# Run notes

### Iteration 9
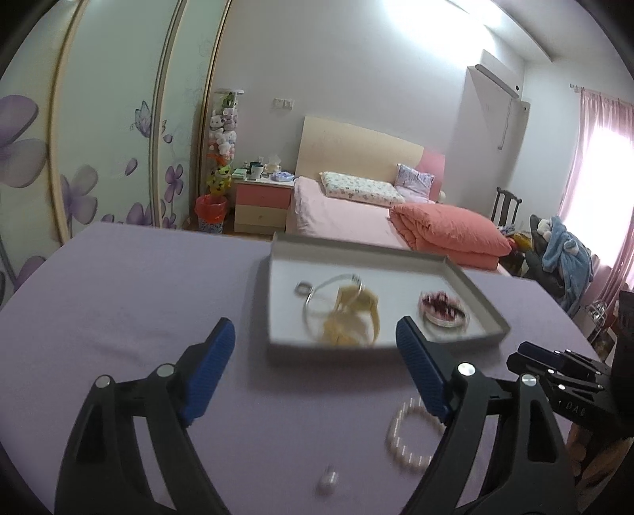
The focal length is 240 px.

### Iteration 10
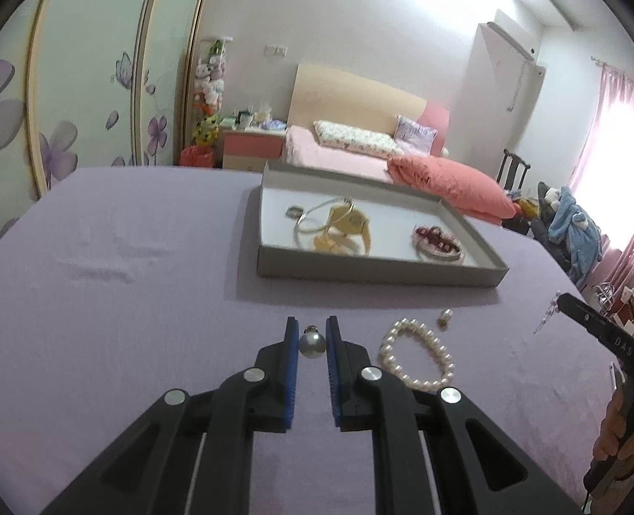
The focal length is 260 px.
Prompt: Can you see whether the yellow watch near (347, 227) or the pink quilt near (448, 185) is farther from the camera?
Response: the pink quilt

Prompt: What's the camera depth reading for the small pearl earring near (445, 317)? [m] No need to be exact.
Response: 0.2 metres

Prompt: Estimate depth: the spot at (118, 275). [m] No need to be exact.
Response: 0.2 metres

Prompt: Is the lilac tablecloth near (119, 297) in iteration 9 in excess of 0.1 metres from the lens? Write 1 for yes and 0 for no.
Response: 1

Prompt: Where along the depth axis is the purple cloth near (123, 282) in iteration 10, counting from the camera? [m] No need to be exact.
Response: 0.2 metres

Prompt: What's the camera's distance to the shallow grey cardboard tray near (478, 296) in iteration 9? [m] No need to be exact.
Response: 0.3 metres

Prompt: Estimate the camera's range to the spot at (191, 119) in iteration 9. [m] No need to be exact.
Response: 1.5 metres

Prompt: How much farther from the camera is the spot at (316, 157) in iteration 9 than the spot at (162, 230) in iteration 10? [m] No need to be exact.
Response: 1.8 metres

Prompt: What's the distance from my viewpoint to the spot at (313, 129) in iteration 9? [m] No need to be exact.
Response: 1.9 metres

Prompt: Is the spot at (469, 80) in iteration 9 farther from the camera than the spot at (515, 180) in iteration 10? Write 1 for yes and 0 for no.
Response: 0

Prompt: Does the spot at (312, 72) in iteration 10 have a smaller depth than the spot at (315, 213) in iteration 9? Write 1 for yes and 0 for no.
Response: 0

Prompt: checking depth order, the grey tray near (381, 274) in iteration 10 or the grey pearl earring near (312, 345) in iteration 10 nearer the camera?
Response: the grey pearl earring

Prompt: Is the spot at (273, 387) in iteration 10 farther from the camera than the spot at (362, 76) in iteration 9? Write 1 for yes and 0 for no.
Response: 0

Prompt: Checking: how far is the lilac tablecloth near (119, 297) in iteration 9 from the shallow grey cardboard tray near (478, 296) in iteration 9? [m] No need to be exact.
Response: 0.5 metres

